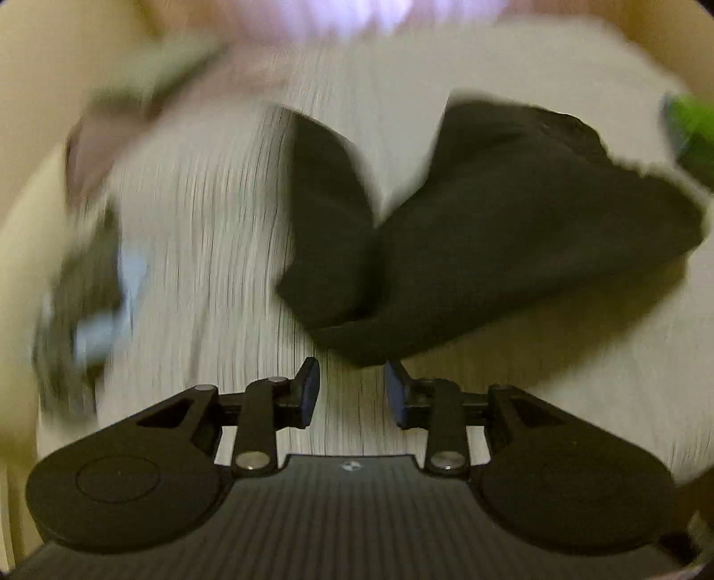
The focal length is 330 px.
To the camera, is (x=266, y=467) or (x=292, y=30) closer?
(x=266, y=467)

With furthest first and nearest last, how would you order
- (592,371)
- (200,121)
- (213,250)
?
(200,121), (213,250), (592,371)

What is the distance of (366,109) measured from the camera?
74.6cm

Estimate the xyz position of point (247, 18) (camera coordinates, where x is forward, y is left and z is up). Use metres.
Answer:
(1.278, 0.543, 1.407)

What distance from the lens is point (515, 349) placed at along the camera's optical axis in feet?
1.20

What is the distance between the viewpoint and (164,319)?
0.52 metres

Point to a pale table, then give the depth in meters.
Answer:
(215, 232), 0.567 meters

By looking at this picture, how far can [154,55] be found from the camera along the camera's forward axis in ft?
2.35

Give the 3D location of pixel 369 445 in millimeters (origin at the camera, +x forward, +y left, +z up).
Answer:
(351, -21, -182)

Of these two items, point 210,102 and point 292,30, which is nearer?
point 210,102

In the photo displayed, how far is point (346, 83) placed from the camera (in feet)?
2.77

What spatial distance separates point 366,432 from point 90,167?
3.316 ft

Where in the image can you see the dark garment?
(490,232)

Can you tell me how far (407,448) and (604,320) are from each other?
0.30 metres

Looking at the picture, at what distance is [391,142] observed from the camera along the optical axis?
0.66 m

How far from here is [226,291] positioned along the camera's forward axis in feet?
1.69

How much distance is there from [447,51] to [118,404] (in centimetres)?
126.0

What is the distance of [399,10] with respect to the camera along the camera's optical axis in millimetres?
1283

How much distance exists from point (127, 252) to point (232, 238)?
1.027 feet
